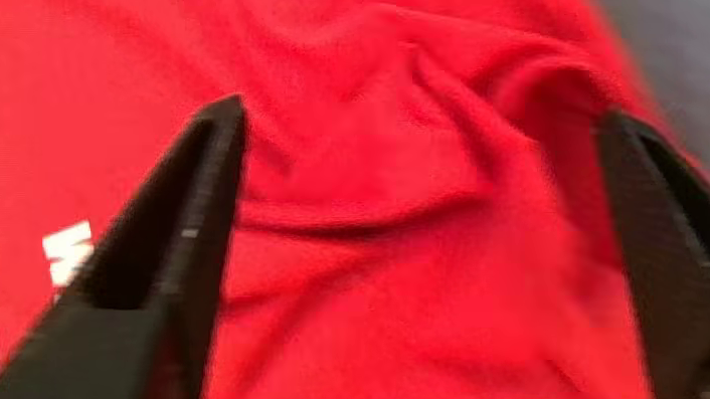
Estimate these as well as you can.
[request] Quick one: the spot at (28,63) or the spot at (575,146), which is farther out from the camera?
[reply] the spot at (28,63)
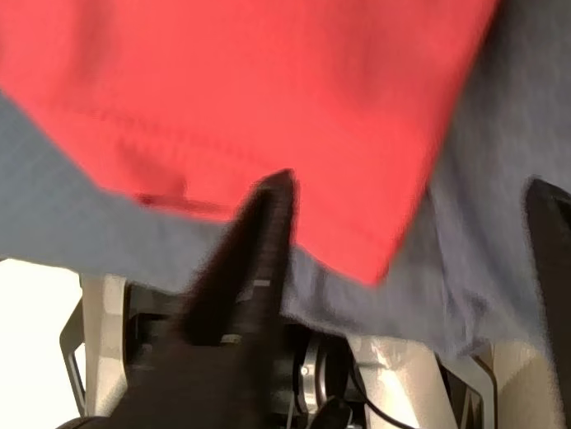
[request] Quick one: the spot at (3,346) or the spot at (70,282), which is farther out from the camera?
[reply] the spot at (3,346)
